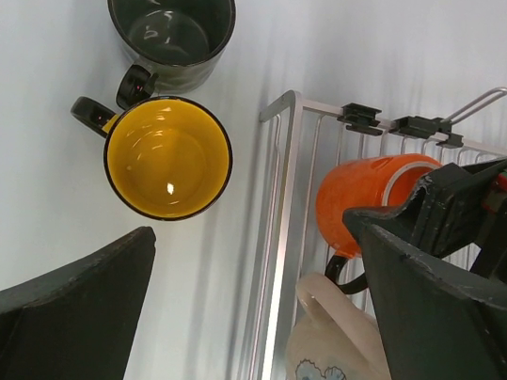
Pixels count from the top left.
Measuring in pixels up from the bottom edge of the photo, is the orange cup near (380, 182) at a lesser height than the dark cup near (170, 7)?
Yes
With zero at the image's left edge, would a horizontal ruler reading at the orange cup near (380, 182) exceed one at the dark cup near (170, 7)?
Yes
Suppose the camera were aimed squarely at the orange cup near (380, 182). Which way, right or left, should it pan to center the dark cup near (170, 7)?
Left
